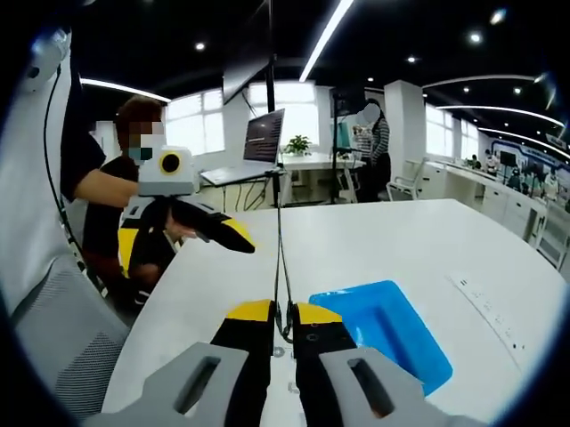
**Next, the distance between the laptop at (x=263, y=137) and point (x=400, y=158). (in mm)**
~3554 millimetres

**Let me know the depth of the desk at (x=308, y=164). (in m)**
Around 2.019 metres.

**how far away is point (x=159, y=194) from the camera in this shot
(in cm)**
19.3 centimetres from the camera.

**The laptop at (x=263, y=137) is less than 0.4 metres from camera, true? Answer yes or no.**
No.

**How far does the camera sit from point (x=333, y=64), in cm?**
It's roughly 280.2 centimetres from the lens.

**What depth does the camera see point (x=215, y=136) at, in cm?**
Point (x=215, y=136) sits about 393.1 centimetres away.

